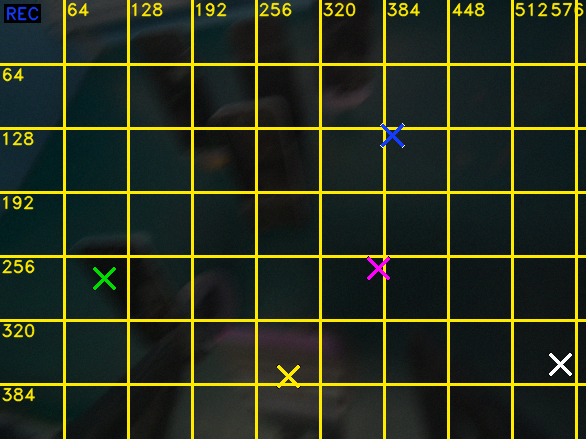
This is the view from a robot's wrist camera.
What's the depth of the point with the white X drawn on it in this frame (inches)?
9.1 in
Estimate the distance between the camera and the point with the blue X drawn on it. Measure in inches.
13.7 in
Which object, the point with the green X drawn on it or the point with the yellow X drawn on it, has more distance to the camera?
the point with the green X drawn on it
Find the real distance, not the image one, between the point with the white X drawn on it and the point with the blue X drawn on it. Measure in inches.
11.0 in
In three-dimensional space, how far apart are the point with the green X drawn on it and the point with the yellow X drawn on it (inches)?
6.8 in
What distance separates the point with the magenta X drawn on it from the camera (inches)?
11.5 in
